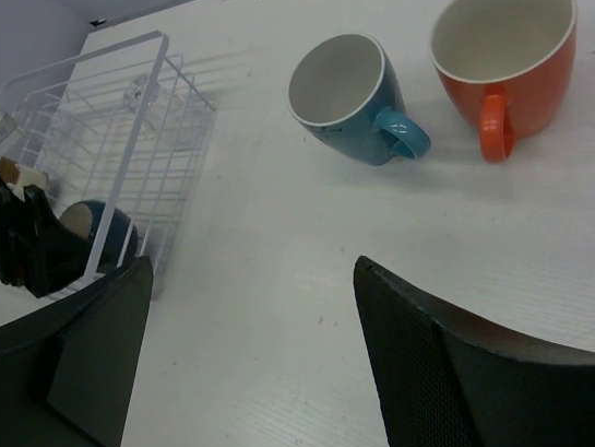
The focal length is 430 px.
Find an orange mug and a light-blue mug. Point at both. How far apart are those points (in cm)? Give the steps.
Orange mug: pixel (503, 39), depth ≈ 29.1 cm
Light-blue mug: pixel (346, 100), depth ≈ 37.0 cm
Gap across the image ≈ 9.4 cm
Depth gap = 37.0 - 29.1 = 7.9 cm
Distance = √(gap across the image² + depth gap²) = √(9.4² + 7.9²) = 12.3 cm
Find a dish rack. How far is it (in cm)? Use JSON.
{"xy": [112, 119], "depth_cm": 67.1}
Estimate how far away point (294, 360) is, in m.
0.368
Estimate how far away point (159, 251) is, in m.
0.501
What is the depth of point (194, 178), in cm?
51.8
